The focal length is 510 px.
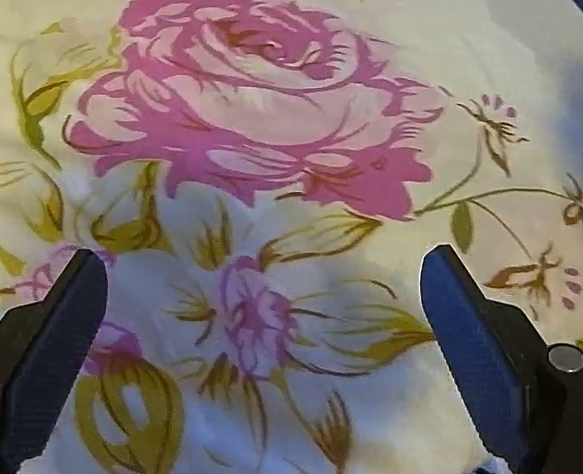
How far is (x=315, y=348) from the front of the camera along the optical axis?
18.6 cm

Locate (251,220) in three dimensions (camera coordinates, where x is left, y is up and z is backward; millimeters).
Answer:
(15, 6, -197)

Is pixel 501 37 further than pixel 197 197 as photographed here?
Yes

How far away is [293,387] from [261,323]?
0.086 feet

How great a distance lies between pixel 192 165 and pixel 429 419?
136 millimetres

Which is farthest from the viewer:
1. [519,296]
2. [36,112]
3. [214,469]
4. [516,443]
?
[519,296]

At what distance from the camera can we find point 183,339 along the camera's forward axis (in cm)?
17.2

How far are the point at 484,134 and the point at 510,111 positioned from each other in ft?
0.112

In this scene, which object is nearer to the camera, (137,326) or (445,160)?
(137,326)

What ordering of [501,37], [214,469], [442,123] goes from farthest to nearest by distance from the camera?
[501,37]
[442,123]
[214,469]

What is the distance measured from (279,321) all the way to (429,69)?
16.7 cm

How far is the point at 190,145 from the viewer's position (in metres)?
0.199

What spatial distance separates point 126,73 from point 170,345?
4.51 inches

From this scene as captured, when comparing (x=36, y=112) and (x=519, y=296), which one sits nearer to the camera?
(x=36, y=112)

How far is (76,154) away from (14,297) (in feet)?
0.199

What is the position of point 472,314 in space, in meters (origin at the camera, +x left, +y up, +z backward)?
(-0.035, -0.016, -0.095)

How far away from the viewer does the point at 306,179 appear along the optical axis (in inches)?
8.30

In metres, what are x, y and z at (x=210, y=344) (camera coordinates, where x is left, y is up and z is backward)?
(0.027, -0.038, -0.175)

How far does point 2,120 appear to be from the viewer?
0.571 ft

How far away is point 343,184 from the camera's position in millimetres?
217

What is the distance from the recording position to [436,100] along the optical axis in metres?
0.258

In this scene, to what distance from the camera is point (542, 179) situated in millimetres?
263

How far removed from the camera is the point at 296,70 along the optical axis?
0.232 metres
